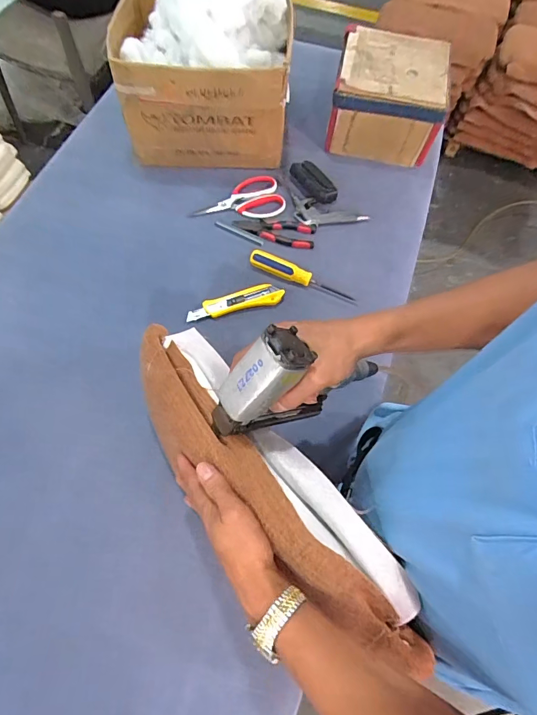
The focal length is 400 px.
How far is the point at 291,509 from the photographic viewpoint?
1.163 ft

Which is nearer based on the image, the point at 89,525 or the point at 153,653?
the point at 153,653

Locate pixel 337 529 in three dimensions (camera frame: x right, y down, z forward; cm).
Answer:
(6.2, 15.7, 36.1)

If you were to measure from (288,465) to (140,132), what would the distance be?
707 millimetres

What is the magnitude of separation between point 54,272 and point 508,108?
1.662 metres

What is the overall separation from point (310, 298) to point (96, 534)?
50.2cm

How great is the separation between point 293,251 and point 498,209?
1.458 meters

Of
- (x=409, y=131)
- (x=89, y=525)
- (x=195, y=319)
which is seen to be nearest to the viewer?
(x=89, y=525)

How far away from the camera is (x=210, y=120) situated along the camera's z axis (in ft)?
2.422

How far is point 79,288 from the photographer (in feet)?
2.304

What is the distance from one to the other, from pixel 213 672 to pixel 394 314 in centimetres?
47.5

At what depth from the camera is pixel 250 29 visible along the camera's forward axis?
0.726 metres

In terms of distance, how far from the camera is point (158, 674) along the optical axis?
473 mm

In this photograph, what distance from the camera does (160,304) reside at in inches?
27.40

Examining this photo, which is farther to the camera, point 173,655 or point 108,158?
point 108,158

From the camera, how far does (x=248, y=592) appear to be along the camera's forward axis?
0.337 metres

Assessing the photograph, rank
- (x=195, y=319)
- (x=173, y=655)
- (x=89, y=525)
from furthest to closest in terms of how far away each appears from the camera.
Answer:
(x=195, y=319) > (x=89, y=525) > (x=173, y=655)

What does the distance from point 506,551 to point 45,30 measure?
2.230m

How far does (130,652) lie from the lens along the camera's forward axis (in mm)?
482

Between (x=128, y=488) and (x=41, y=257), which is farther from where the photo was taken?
(x=41, y=257)

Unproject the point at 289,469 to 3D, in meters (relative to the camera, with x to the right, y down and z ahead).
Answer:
(0.020, 0.112, 0.396)

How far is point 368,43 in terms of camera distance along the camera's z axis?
80.9 centimetres

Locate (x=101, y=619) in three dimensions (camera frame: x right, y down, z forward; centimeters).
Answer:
(-21.7, 34.1, 49.9)
